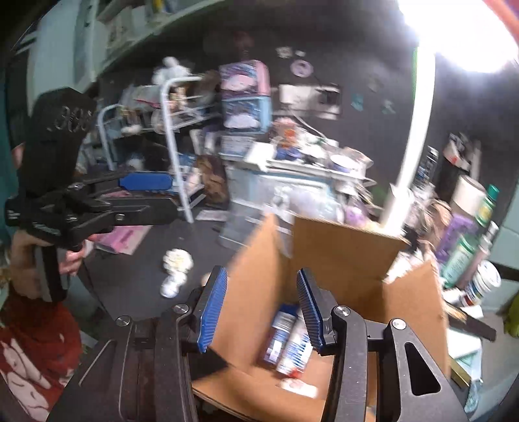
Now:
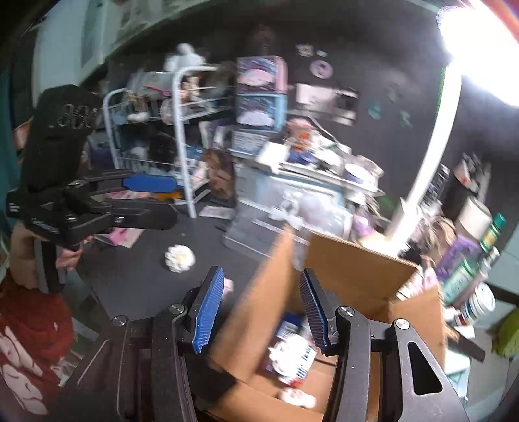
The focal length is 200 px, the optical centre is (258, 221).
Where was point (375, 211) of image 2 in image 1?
[368, 200]
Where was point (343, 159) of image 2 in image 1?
[329, 152]
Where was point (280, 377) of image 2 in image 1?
[278, 368]
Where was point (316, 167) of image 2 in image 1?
[303, 162]
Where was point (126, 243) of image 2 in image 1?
[127, 251]
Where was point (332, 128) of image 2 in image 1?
[318, 124]
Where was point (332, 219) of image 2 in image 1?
[323, 210]
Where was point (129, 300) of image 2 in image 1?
[131, 303]
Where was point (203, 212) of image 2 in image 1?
[200, 216]
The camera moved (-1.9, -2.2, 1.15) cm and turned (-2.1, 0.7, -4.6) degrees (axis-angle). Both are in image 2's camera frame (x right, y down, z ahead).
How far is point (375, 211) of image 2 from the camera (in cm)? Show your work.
Match in image 1: (368, 200)
Lens distortion: too large to triangulate
Depth: about 48.9 cm
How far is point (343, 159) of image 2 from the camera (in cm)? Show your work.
Match in image 1: (329, 152)
Lens distortion: too large to triangulate
Depth: about 40.6 cm
